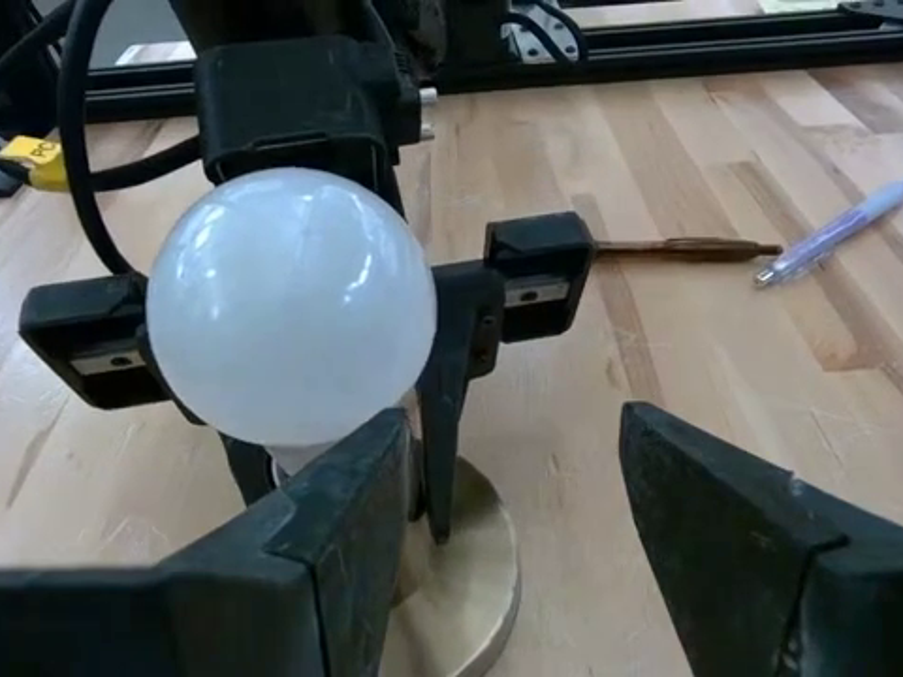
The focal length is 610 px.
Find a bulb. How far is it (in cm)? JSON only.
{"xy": [292, 309], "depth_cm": 11.6}
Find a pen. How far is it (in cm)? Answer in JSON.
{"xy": [838, 230], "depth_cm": 32.9}
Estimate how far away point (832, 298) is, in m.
0.303
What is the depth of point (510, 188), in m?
0.391
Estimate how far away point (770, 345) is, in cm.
28.4
